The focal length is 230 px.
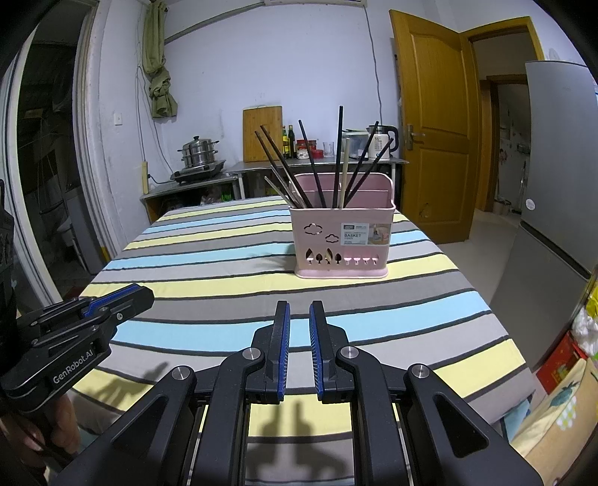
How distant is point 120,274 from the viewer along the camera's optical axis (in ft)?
1.272

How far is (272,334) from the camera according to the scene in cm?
9.0

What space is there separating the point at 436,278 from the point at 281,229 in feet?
1.082

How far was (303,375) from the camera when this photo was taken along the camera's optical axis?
20.0cm

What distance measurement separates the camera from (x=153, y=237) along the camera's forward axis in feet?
1.786

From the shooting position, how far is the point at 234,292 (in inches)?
12.73

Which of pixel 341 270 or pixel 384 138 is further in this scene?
pixel 384 138

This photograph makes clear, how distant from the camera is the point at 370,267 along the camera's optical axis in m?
0.325

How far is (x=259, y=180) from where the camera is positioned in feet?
5.246

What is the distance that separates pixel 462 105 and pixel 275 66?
1.469m

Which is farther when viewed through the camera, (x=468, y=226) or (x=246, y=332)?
(x=468, y=226)

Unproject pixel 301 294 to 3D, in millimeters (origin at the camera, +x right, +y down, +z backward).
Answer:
(5, 60, -309)

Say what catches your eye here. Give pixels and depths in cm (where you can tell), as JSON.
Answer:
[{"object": "wooden door", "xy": [429, 119], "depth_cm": 122.6}, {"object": "steamer pot", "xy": [197, 151], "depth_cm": 132.2}, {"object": "counter", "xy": [218, 179], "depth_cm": 128.4}, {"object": "wooden cutting board", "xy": [261, 133]}, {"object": "pink utensil basket", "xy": [342, 239], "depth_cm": 30.8}, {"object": "kettle", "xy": [381, 142]}]

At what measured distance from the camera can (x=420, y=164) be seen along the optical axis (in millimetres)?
1388

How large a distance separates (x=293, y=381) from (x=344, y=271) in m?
0.183

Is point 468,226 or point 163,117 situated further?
point 468,226

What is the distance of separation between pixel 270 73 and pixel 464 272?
2066 millimetres

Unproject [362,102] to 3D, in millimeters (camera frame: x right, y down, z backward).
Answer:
(506, -1153, -1478)
